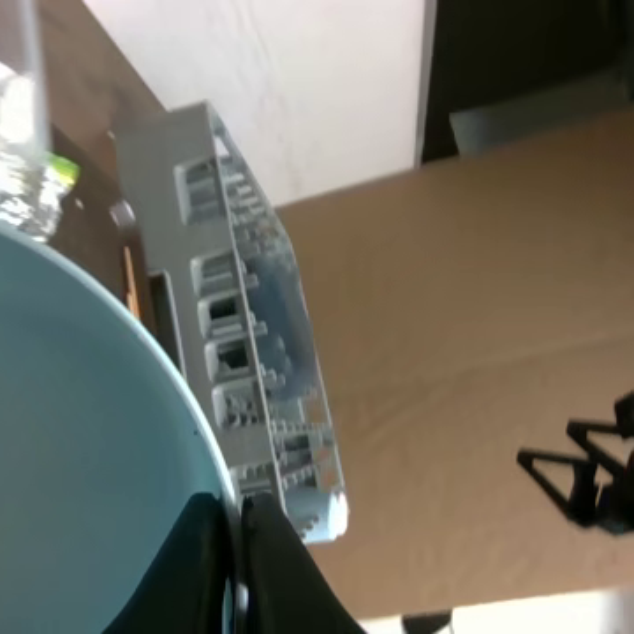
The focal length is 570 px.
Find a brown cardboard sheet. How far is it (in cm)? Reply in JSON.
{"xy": [504, 282], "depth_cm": 106.9}
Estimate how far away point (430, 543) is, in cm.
103.5
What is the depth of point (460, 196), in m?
1.118
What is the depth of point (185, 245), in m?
0.531
